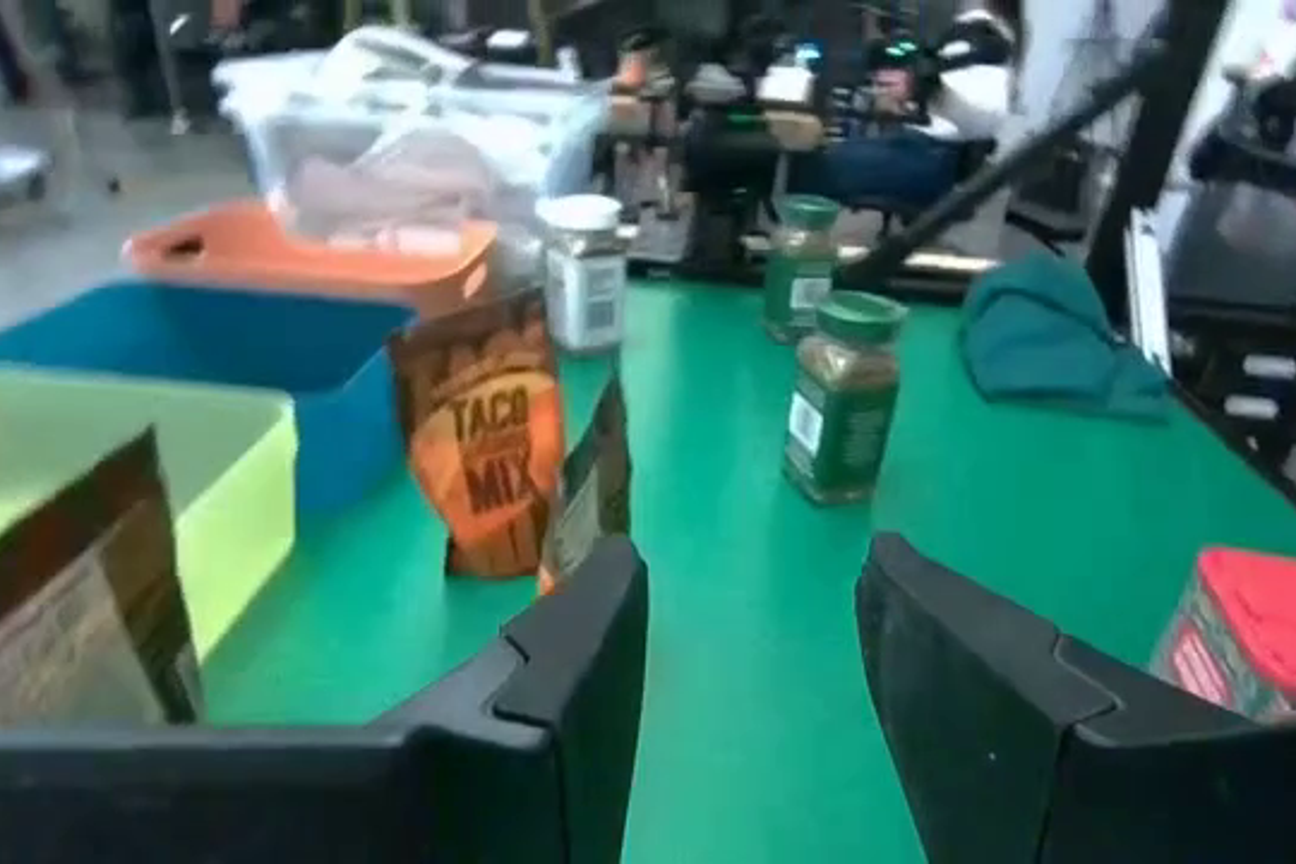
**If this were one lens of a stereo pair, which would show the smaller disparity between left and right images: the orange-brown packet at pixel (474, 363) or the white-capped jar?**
the white-capped jar

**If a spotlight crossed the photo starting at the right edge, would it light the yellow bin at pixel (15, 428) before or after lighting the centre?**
after

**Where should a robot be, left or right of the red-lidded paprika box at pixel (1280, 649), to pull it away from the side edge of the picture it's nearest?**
left

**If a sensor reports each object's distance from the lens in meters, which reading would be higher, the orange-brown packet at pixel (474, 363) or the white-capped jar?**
the white-capped jar

